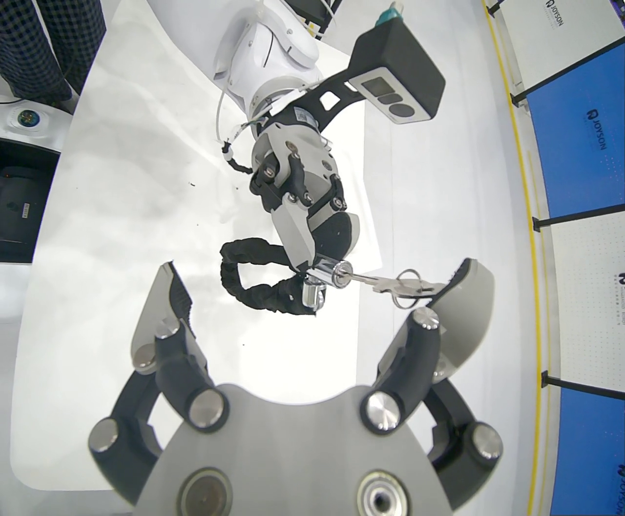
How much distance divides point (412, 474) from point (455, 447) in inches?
1.26

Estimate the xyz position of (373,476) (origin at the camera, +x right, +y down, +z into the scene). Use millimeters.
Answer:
(15, 48, 47)

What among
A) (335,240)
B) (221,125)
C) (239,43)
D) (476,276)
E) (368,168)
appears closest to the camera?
(476,276)

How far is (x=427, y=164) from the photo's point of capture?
1.557 meters

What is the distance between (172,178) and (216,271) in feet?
0.617

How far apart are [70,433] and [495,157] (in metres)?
2.785

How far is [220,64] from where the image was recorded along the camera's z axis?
0.246 meters

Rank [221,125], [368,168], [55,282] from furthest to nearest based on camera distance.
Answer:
[368,168], [221,125], [55,282]

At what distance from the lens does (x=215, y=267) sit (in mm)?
436

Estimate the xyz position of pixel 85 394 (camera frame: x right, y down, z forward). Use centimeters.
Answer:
(-33.4, 21.9, 33.3)

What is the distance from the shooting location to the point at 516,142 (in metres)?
2.064

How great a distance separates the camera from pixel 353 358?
1.755 feet

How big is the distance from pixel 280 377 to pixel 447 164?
1833 mm

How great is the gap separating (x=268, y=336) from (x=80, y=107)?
530mm

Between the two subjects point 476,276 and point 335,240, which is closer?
point 476,276

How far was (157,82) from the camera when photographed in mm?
426

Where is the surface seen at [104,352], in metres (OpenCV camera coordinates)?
(-0.312, 0.158, 0.351)

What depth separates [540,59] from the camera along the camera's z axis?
186.4cm

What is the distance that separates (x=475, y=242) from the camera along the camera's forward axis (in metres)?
1.704

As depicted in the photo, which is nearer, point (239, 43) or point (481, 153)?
point (239, 43)

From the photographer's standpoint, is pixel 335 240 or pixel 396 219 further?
pixel 396 219

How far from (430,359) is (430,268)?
5.399 feet

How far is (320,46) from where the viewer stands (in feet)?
1.895
